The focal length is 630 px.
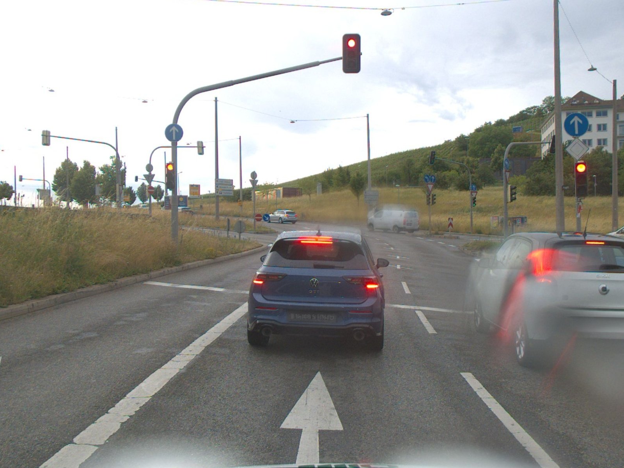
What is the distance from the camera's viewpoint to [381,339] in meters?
7.84

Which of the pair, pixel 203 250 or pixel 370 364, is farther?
pixel 203 250

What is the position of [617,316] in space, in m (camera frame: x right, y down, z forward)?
(3.34, 0.86, 6.86)

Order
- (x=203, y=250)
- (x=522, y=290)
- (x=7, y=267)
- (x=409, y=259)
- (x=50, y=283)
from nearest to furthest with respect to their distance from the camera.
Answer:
(x=522, y=290) < (x=7, y=267) < (x=50, y=283) < (x=203, y=250) < (x=409, y=259)

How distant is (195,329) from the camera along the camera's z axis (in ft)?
29.9

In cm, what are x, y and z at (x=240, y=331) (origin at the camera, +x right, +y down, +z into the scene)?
(-105, 136, 925)

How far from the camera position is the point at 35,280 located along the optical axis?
1140 cm

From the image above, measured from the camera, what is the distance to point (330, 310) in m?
7.44

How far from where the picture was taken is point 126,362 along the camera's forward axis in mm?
7084

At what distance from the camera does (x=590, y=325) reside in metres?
6.70

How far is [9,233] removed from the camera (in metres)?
12.6

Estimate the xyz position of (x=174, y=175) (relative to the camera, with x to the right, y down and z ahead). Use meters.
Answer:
(-4.49, -1.81, 20.57)

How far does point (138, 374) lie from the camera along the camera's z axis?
646 cm

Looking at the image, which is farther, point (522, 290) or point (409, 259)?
point (409, 259)

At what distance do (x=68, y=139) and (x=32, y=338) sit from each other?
38.5 m

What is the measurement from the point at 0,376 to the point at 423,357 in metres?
4.61

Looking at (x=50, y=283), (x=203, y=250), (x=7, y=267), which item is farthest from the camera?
(x=203, y=250)

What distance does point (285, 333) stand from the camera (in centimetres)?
750

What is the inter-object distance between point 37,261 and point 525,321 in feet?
29.7

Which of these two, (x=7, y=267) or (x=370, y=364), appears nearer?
(x=370, y=364)

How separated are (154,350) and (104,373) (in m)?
1.18

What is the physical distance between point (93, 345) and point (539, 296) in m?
5.38

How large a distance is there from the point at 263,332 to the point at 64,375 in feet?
7.32
